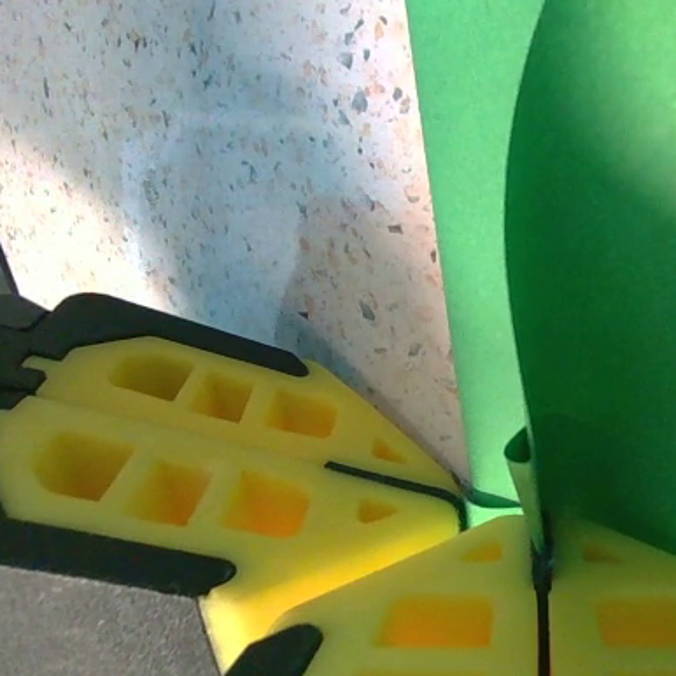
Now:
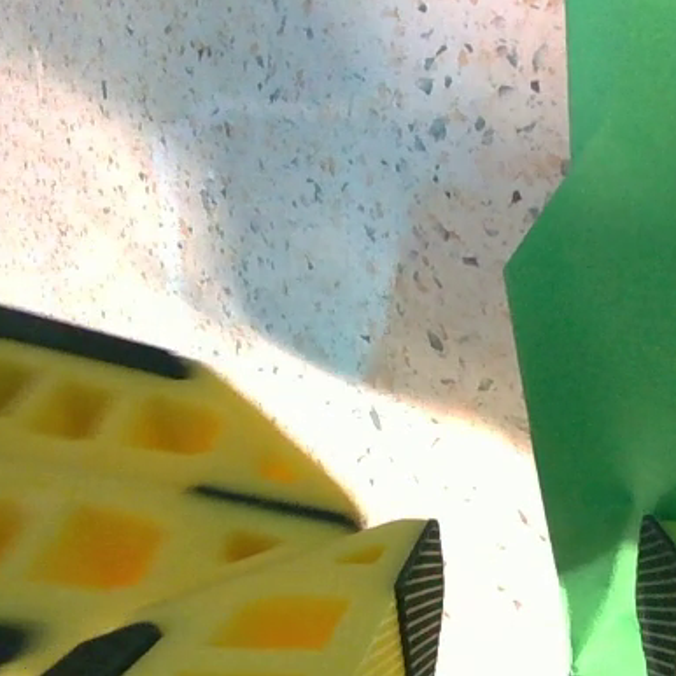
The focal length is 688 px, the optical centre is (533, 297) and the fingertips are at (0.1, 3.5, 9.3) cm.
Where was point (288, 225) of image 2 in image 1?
[226, 208]
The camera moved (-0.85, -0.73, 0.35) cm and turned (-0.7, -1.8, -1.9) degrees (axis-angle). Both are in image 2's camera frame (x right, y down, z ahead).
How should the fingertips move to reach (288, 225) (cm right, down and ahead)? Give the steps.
Same point in image 1: (226, 208)
Lens distortion: small
With the camera's turn undone = (226, 208) rotated by (0.7, 1.8, 1.9) degrees = (254, 191)
Disparity in x = 254 − 288 = -34 px
Pixels from centre = 254 − 533 = -279 px
Depth = (focal length × move right − pixels from centre × move ahead) ÷ disparity = (688 × (-0.85) − (-279) × 0.35) ÷ (-34) = (-584.8 − (-97.65)) ÷ (-34) = -487.15 ÷ (-34) = 14.3 cm
Right of the camera = (x − centre x) × depth ÷ focal length = (288 − 533) × 14.3 ÷ 688 = -5.1 cm
Down from the camera = (y − centre y) × depth ÷ focal length = (225 − 297) × 14.3 ÷ 688 = -1.5 cm
From the fingertips = (right, down, depth) − fingertips = (-5.1, -1.5, 14.3) − (0.1, 3.5, 9.3) = (-5.2, -5.0, 5.0) cm
Between the fingers? no
